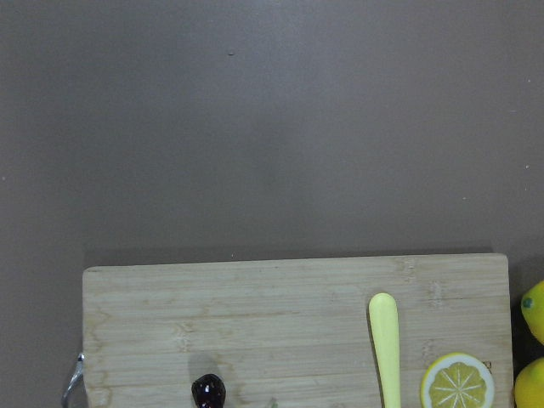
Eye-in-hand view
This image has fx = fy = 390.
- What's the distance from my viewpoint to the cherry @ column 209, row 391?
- Roughly 268 millimeters.
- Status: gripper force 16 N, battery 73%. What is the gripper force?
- 16 N
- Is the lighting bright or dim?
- Fairly dim
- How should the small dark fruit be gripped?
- Gently, without squeezing hard
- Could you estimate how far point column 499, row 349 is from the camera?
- Roughly 311 millimeters.
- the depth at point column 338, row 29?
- Roughly 331 millimeters.
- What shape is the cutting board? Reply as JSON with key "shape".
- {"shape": "rectangle with rounded corners"}
